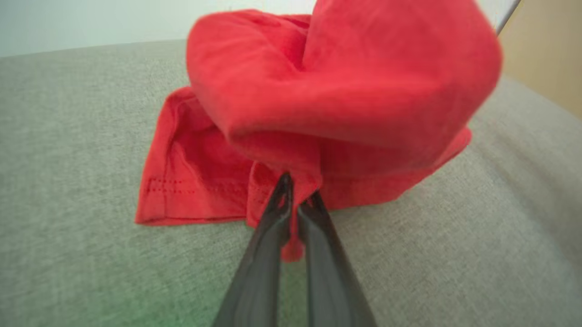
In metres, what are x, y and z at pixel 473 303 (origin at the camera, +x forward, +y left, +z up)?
(0.102, -0.086, -0.066)

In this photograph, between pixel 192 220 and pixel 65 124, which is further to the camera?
pixel 65 124

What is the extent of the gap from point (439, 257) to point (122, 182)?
0.163 meters

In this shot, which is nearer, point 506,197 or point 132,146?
point 132,146

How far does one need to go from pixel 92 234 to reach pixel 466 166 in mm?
231

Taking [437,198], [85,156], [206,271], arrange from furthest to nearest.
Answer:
[437,198], [85,156], [206,271]

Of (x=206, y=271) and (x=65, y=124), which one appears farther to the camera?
(x=65, y=124)

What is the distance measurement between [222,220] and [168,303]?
3.6 cm

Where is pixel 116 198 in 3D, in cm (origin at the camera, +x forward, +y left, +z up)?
(9.9, 8.0, -1.6)

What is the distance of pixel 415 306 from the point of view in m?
0.097

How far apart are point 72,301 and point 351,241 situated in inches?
4.41

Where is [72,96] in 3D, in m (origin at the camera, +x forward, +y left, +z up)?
(0.144, 0.150, 0.046)

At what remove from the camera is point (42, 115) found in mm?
126

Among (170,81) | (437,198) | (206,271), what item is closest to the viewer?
(206,271)

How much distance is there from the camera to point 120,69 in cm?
18.1

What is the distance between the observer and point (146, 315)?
0.076 m

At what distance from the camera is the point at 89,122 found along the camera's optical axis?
0.418 ft

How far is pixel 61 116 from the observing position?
128 millimetres

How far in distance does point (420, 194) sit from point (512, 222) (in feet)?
0.214

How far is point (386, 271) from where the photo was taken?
10.5cm

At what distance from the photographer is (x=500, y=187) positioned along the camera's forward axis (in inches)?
6.26

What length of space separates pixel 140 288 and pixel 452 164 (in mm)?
200

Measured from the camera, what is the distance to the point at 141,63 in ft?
0.634
